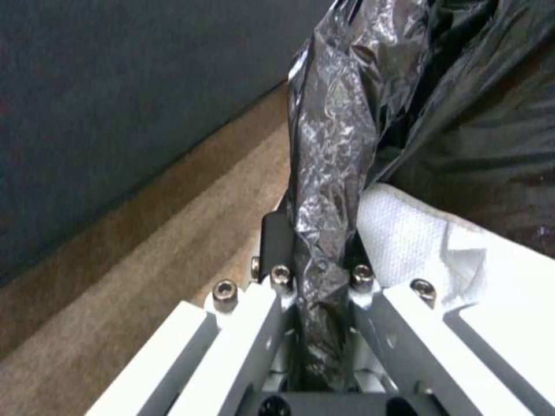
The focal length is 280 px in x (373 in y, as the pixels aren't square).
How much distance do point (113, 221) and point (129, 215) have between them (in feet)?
0.084

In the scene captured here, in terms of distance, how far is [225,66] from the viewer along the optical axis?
0.273m

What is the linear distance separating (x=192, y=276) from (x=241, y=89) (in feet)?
0.742

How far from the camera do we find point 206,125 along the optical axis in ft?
0.917

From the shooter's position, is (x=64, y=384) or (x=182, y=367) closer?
(x=182, y=367)

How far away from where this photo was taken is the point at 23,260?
0.645 ft

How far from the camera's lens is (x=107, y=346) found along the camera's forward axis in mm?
359

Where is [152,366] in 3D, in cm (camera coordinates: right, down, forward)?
(-3.0, 2.9, 6.9)

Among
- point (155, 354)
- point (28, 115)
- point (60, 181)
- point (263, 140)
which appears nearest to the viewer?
point (155, 354)

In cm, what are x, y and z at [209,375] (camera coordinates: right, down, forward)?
(-1.5, 2.9, 6.5)

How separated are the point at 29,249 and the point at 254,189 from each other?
360mm

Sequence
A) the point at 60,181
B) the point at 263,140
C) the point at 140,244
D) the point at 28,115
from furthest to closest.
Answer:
the point at 263,140
the point at 140,244
the point at 60,181
the point at 28,115

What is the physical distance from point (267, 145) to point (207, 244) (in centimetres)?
22.6

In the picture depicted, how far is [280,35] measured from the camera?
321 mm

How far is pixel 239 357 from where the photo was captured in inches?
2.75

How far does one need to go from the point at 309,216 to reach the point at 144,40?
0.177 meters

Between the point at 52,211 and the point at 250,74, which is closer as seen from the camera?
the point at 52,211

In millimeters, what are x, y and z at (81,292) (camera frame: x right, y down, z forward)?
(-278, 89, 400)

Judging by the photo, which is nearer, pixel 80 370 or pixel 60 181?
pixel 60 181

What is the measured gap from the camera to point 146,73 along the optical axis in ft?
0.705

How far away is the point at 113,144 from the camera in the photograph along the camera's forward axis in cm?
21.4

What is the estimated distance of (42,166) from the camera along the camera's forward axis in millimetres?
183

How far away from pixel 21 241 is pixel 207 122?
160 millimetres
